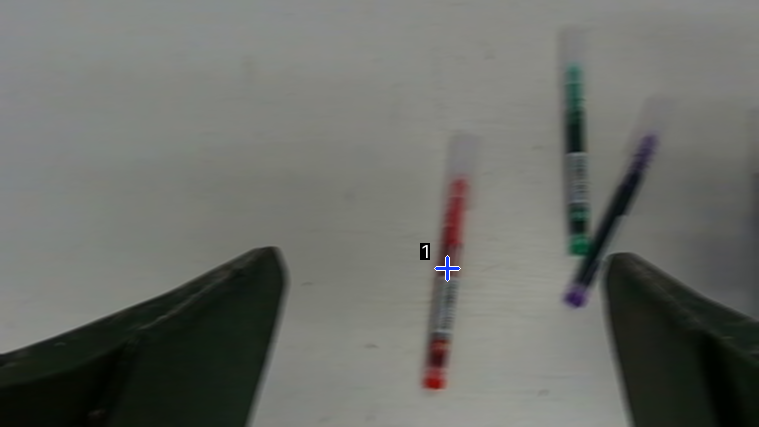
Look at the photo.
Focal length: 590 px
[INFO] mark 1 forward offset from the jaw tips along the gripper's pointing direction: 90 millimeters.
